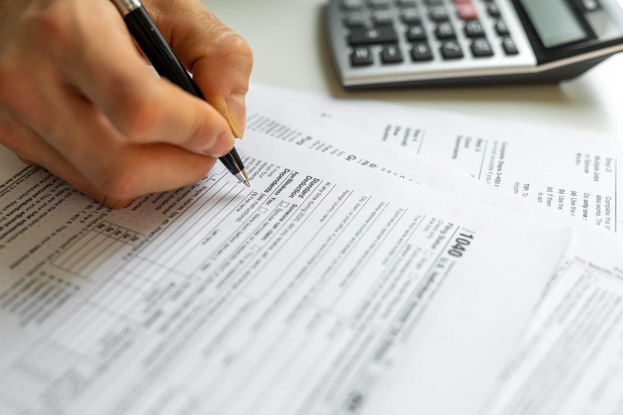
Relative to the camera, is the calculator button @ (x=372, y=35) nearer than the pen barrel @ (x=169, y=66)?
no
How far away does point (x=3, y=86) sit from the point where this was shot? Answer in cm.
24.7cm
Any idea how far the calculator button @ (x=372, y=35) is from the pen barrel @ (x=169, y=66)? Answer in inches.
5.7in
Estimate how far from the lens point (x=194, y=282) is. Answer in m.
0.243m
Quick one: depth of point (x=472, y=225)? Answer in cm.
26.5cm
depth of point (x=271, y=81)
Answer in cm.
37.1cm
